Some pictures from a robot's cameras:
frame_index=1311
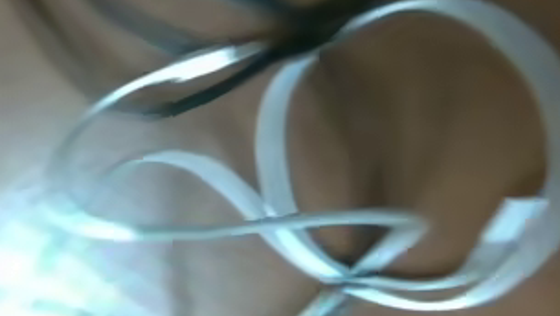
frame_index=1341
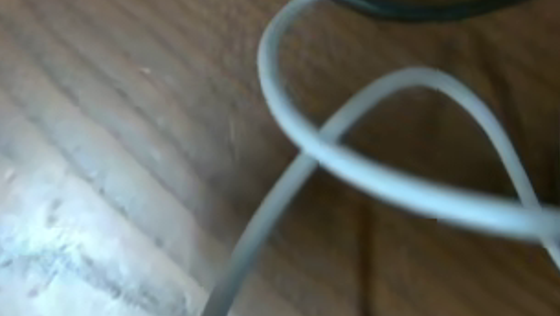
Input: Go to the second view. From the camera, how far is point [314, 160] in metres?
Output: Close to 0.14 metres.
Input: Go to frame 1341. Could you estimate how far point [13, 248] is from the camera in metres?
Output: Somewhere near 0.15 metres.
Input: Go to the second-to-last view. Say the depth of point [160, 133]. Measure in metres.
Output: Approximately 0.22 metres.
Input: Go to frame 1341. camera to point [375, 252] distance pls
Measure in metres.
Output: It's about 0.14 metres away.
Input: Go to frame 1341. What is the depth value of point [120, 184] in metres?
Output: Roughly 0.14 metres.
